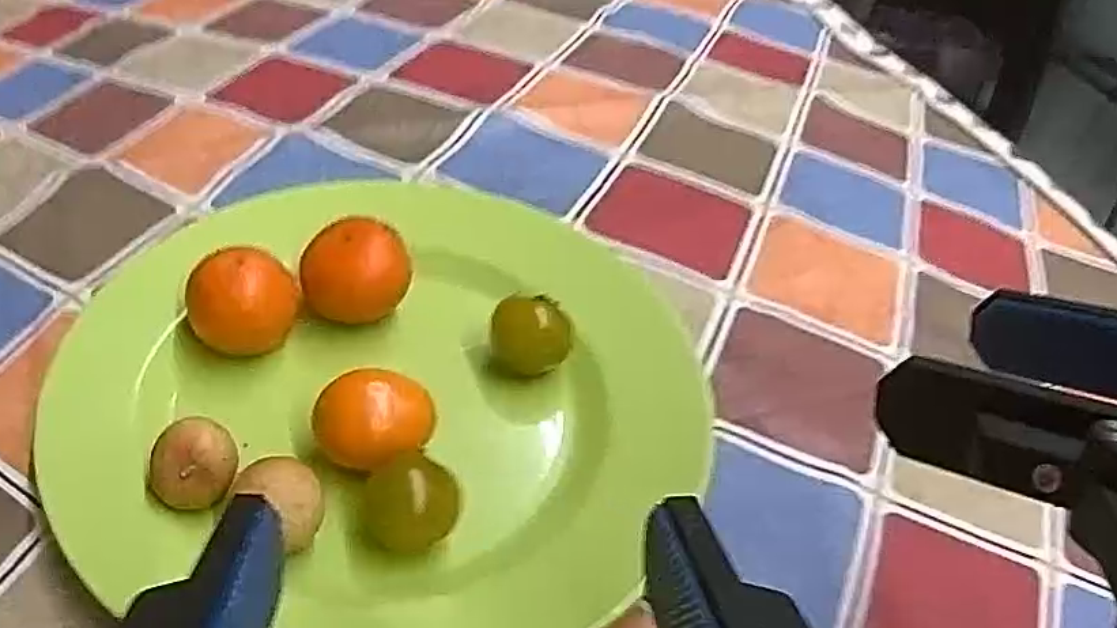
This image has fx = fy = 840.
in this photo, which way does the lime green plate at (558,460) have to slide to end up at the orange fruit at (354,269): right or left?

left

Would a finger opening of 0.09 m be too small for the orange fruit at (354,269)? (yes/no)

no

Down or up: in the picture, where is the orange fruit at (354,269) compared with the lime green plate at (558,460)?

up

